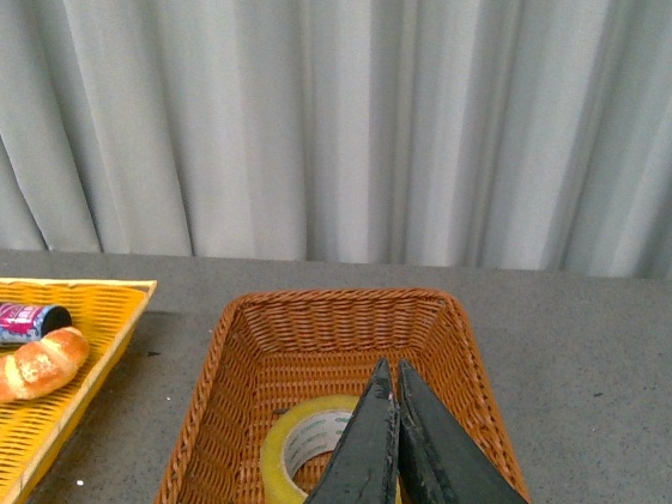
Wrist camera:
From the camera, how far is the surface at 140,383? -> 48.4 cm
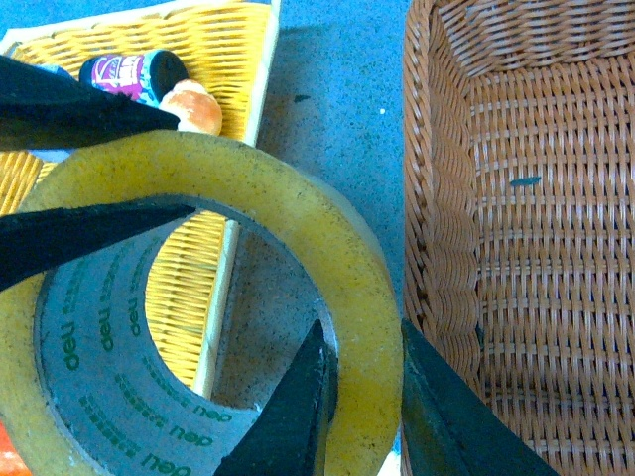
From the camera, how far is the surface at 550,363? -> 19.7 cm
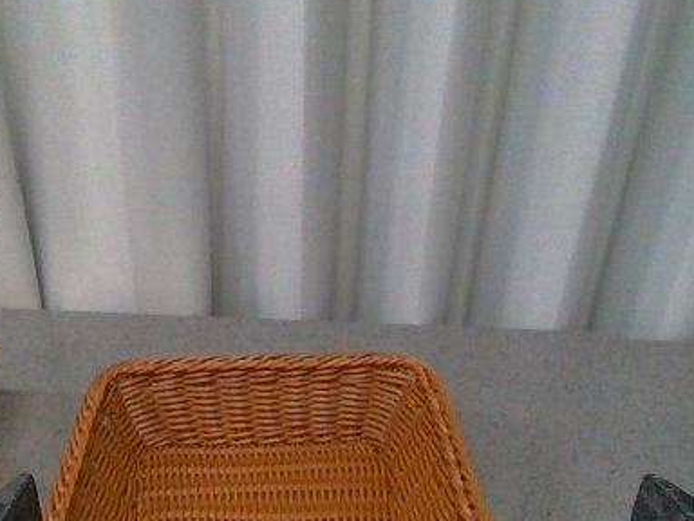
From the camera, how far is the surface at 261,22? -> 60.1 cm
